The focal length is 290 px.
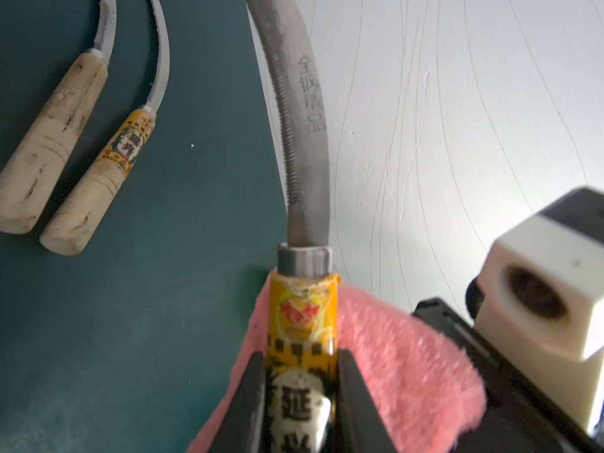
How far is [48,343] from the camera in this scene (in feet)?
0.582

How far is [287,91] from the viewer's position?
6.7cm

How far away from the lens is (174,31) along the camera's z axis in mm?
303

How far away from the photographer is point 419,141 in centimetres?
54.3

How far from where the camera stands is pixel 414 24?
19.06 inches

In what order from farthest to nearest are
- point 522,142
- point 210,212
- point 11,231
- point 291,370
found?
point 522,142 > point 210,212 > point 11,231 > point 291,370

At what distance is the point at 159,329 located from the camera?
10.23 inches

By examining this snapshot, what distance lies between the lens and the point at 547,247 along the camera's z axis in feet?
0.297

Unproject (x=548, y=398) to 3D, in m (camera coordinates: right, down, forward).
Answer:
(0.097, 0.063, 0.120)

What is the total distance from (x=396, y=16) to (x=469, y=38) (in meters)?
0.126

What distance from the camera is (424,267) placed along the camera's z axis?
613 millimetres

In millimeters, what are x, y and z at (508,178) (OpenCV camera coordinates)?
(373, -83, 527)

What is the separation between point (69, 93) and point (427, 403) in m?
0.242

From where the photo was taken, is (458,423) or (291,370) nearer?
(291,370)

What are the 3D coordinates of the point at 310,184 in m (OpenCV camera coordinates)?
(0.002, -0.010, 0.070)

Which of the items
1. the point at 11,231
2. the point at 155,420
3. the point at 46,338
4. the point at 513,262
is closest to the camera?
the point at 513,262

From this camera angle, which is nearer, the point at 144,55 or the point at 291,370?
the point at 291,370

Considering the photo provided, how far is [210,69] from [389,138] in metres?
0.342

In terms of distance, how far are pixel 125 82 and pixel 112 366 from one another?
0.210 meters

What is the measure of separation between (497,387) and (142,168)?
0.276 metres

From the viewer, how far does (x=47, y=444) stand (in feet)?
0.575

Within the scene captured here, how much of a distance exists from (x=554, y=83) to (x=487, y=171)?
0.157 meters

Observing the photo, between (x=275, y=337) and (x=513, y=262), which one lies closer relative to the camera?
(x=275, y=337)
